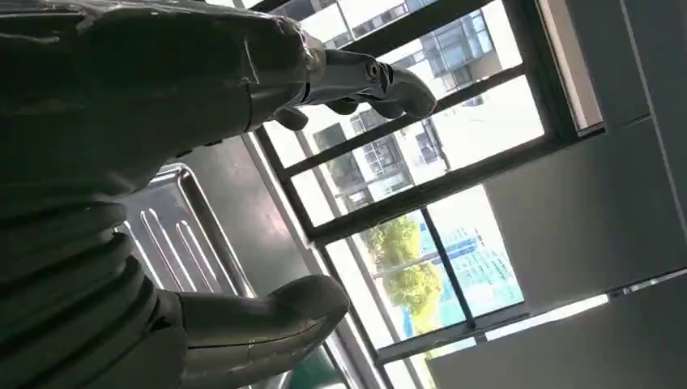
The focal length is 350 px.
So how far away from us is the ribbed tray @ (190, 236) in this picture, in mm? 400 mm
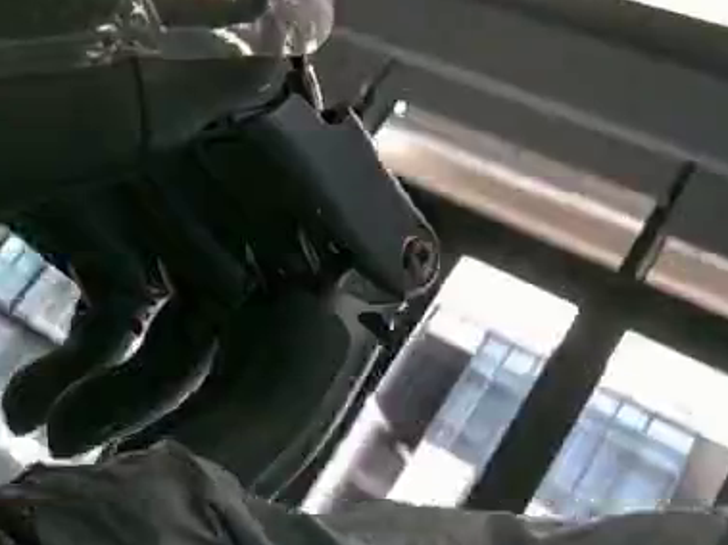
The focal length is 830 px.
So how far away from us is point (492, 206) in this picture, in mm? 2681 mm
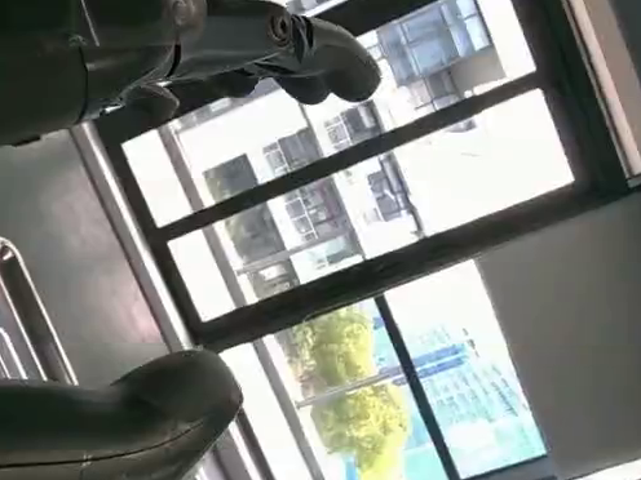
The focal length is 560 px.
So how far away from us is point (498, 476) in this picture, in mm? 2811 mm
